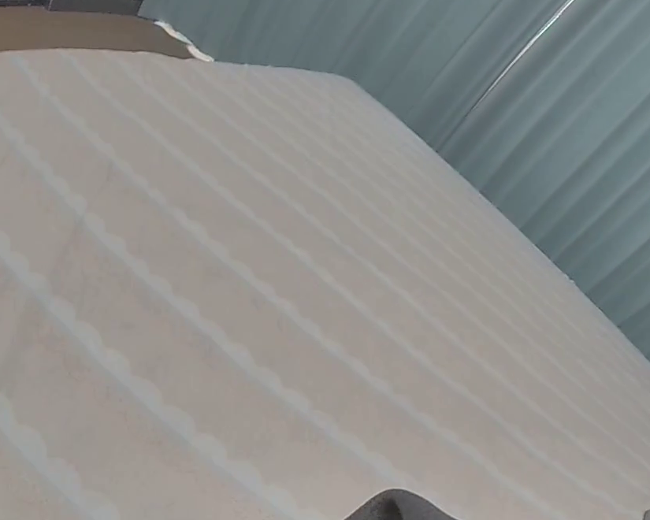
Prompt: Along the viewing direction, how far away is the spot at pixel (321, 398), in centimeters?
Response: 33.1 centimeters

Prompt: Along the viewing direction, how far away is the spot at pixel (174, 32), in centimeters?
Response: 191.5 centimeters

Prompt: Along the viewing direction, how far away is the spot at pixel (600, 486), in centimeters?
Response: 40.4 centimeters

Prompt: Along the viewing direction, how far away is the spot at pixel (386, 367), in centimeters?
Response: 39.4 centimeters

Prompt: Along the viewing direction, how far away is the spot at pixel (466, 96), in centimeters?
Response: 136.1 centimeters

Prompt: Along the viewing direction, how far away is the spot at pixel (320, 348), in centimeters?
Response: 37.4 centimeters

